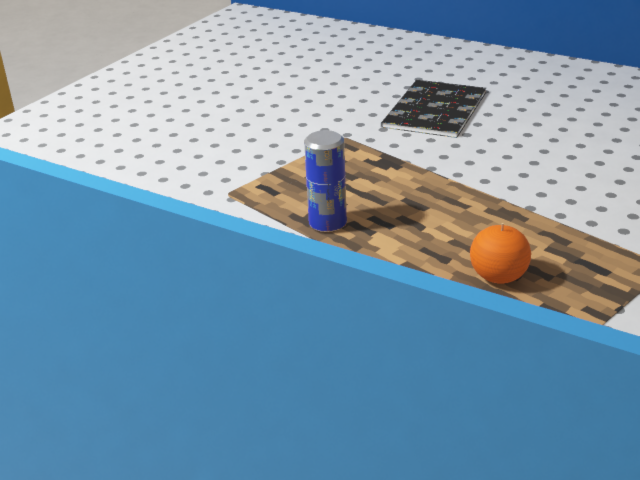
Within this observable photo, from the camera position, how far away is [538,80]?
5.492 ft

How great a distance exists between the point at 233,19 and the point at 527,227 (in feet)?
3.391

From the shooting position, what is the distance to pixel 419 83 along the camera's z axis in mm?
1662

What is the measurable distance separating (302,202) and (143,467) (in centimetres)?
46.0

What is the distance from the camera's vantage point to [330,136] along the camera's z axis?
1.208 meters

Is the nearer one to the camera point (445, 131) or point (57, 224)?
point (57, 224)

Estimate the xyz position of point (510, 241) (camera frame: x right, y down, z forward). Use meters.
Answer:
(0.230, 0.002, 1.103)

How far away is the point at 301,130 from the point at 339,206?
336mm

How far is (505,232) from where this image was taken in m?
1.112

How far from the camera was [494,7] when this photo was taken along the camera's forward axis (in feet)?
5.897

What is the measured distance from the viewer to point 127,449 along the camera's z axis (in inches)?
41.25

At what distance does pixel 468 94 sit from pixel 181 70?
568 millimetres

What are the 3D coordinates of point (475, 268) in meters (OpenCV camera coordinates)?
(0.192, 0.035, 1.129)

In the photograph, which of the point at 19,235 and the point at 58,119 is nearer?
the point at 19,235

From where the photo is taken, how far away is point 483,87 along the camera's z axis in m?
1.635

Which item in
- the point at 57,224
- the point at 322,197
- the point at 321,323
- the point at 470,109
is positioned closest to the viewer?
the point at 321,323

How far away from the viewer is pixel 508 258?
3.603 feet
